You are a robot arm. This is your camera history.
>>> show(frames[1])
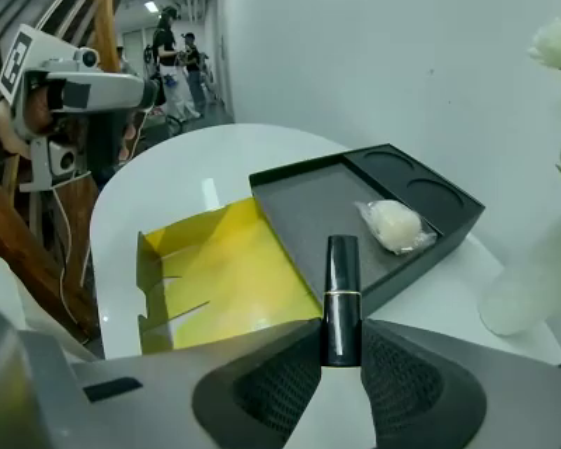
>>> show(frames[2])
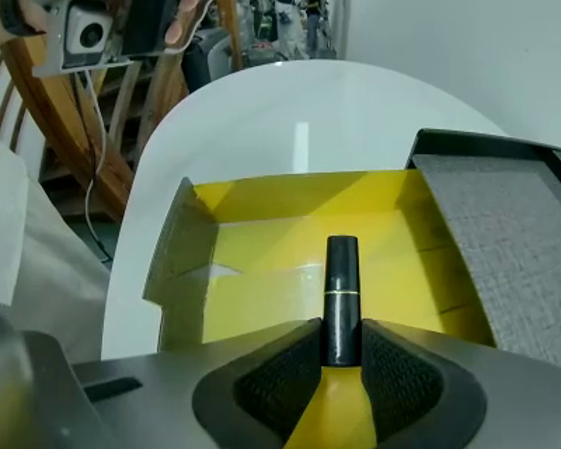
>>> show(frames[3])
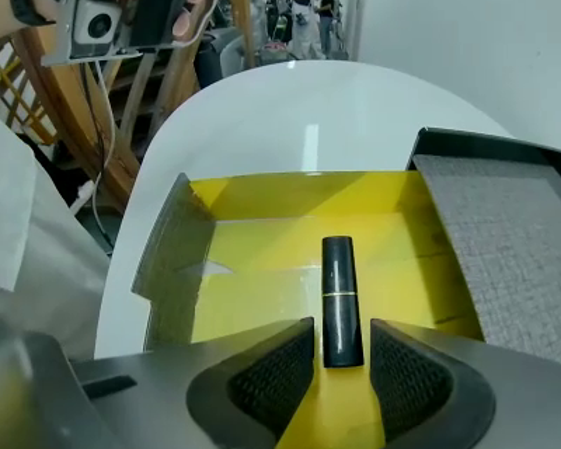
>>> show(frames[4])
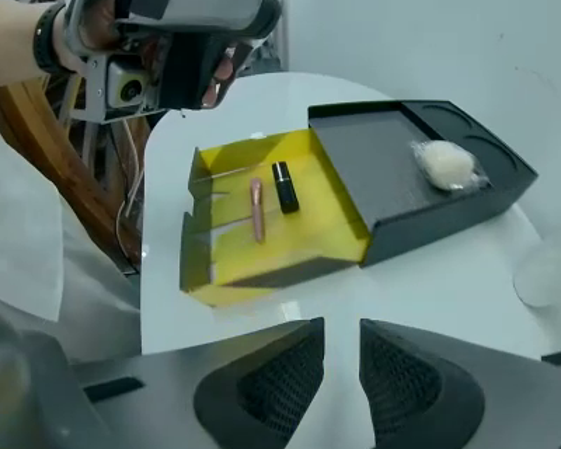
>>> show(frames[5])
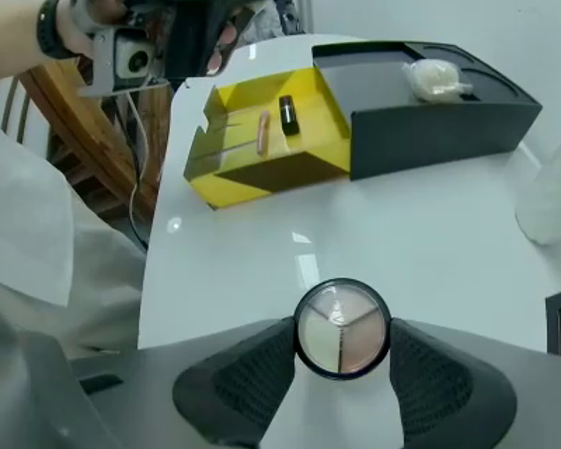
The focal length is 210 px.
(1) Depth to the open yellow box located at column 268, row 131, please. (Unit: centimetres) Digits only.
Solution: 28
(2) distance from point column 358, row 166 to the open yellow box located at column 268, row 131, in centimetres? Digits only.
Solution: 14
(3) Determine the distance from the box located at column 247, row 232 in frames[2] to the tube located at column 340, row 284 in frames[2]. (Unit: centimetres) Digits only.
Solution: 8
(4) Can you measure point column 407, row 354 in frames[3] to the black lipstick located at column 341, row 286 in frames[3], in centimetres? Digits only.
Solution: 5
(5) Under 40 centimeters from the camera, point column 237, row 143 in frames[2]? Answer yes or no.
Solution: yes
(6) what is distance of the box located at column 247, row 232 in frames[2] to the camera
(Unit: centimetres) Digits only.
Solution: 17
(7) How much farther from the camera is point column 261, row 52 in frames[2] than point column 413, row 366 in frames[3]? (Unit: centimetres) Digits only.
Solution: 202
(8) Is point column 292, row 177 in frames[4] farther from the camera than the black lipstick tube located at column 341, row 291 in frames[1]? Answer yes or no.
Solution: yes
